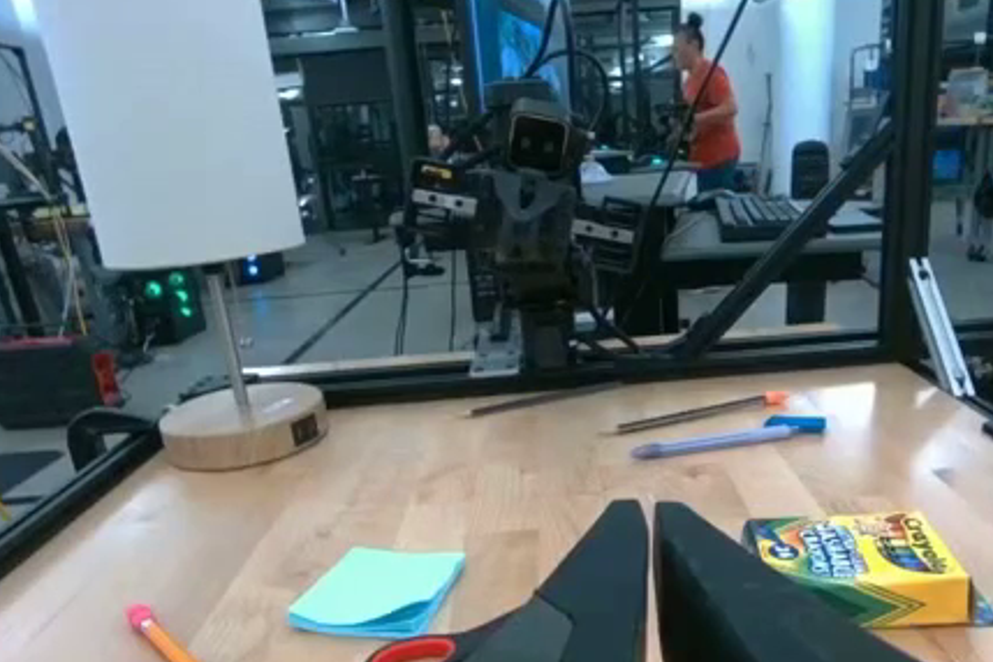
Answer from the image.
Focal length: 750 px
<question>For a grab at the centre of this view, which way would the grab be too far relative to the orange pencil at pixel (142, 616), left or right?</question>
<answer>right</answer>
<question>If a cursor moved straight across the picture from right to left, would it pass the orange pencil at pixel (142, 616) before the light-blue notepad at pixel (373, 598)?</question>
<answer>no</answer>
